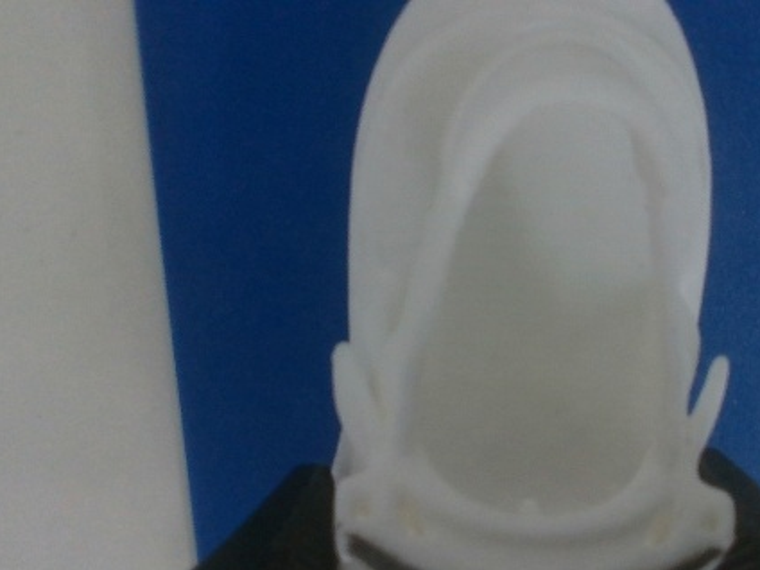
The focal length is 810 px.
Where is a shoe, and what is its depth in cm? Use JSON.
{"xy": [533, 520], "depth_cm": 12.3}
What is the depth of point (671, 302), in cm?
13.6
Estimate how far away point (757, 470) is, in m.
0.153
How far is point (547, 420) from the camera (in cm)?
13.3
